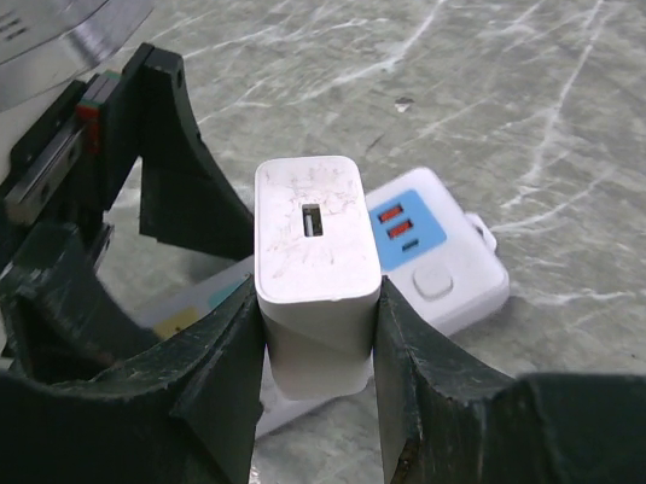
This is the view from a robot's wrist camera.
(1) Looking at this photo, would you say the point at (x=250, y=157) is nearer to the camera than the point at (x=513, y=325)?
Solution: no
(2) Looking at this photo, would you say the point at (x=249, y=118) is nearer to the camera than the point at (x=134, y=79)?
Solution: no
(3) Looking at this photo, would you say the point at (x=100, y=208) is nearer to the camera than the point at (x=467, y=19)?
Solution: yes
